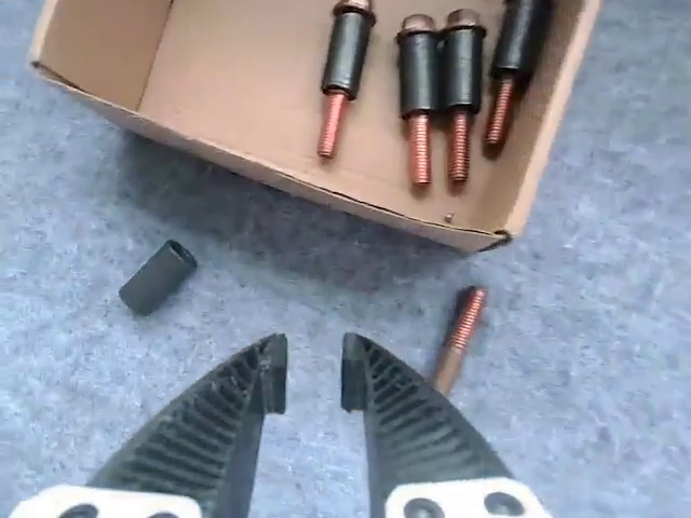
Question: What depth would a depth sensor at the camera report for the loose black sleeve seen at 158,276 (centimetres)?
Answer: 23.0

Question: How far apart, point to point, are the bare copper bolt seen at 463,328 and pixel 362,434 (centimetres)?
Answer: 6.7

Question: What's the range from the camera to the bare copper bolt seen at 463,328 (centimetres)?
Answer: 21.5

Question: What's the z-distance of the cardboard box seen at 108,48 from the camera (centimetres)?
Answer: 21.7

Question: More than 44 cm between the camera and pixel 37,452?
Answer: no

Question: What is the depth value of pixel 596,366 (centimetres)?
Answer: 21.3

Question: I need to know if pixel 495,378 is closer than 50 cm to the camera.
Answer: yes

